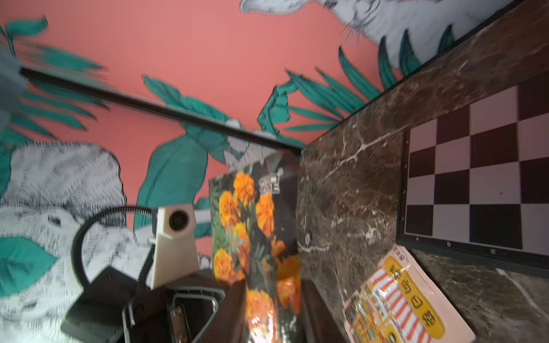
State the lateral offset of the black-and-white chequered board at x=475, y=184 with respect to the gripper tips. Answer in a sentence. The lateral shift required before the jaws line up with the black-and-white chequered board at x=475, y=184 is 18.4 centimetres to the right.
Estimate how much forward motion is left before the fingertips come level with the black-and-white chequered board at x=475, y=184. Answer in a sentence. In the gripper's forward direction, the gap from the tips to the black-and-white chequered board at x=475, y=184 measures 9.2 centimetres.
